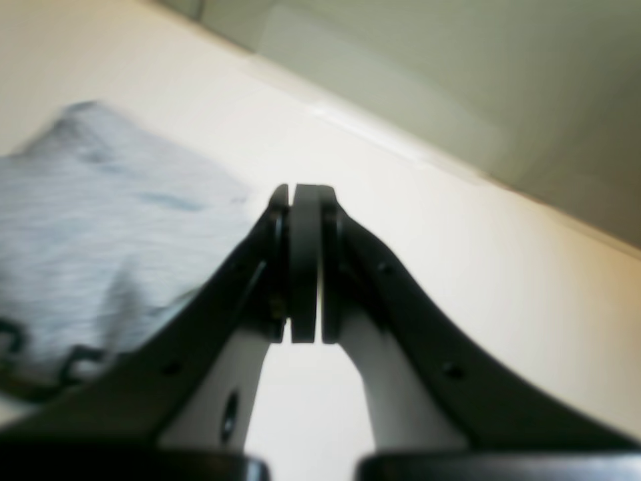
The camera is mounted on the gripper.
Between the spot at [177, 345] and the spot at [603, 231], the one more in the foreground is the spot at [177, 345].
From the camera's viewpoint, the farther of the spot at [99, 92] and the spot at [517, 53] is the spot at [517, 53].
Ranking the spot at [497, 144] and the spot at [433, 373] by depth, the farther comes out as the spot at [497, 144].
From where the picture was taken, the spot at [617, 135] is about 55.6 centimeters away.
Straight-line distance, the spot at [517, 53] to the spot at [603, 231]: 35.4 centimeters.
